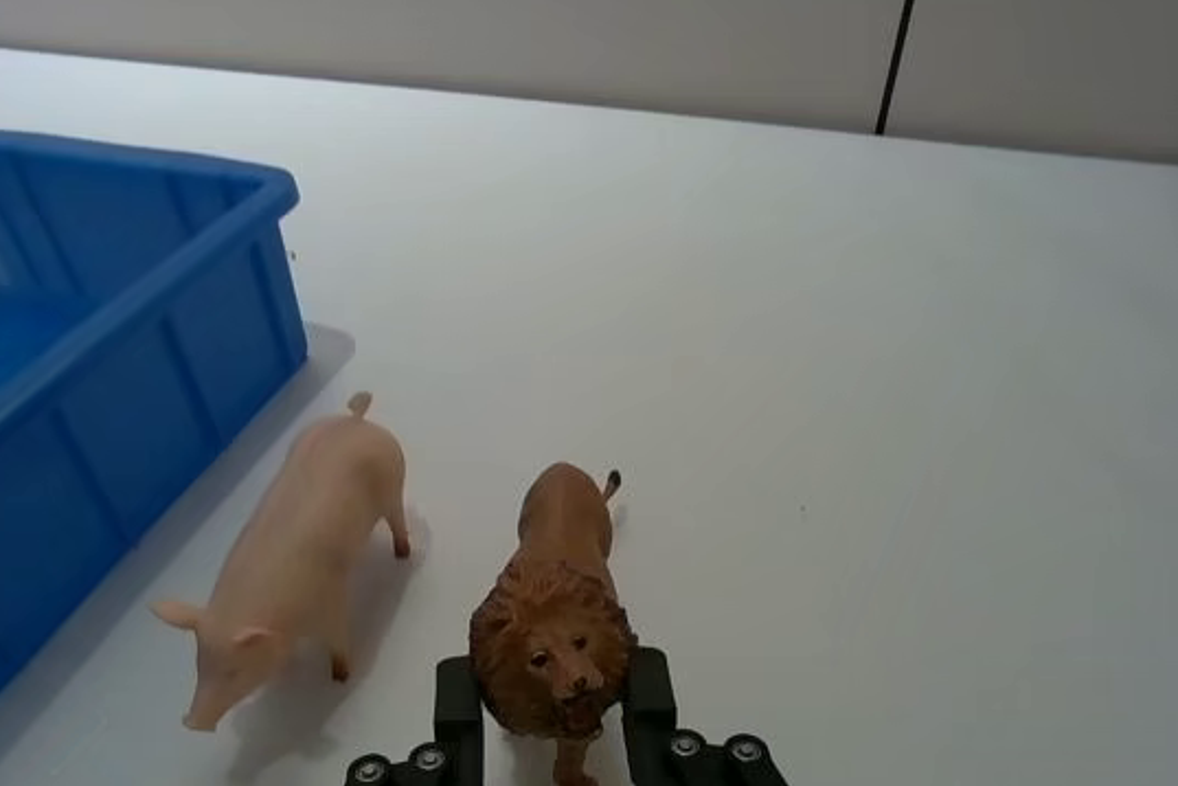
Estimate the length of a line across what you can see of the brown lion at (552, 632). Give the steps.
True size ≈ 5.7 cm
Edges: (527, 736), (592, 476)
Size in pixels = √((592 − 527)² + (736 − 476)²) = 268 px
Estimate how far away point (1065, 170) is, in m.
0.418
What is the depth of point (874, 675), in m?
0.226
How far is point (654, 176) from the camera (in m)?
0.437
